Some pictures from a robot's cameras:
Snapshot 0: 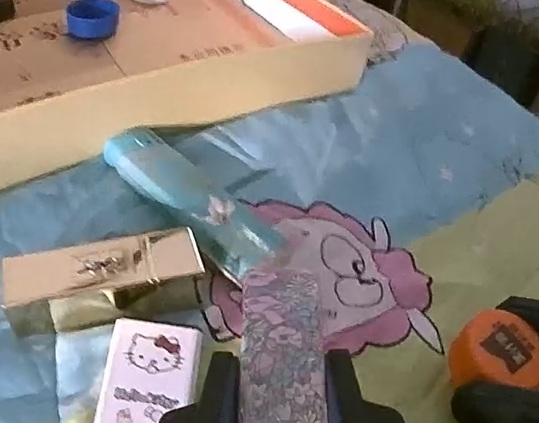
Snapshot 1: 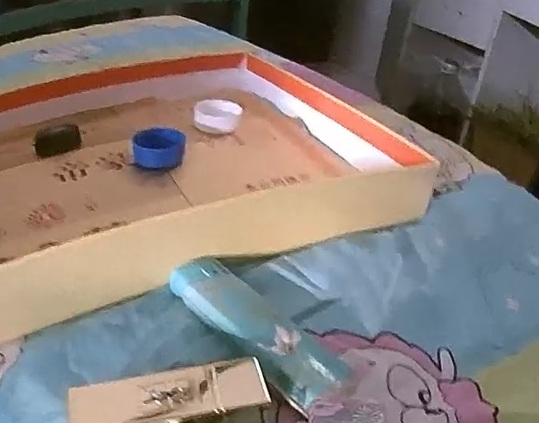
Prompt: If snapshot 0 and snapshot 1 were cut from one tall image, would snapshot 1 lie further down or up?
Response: up

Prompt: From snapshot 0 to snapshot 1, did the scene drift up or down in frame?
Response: down

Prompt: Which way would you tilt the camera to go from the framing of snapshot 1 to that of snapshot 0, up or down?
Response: down

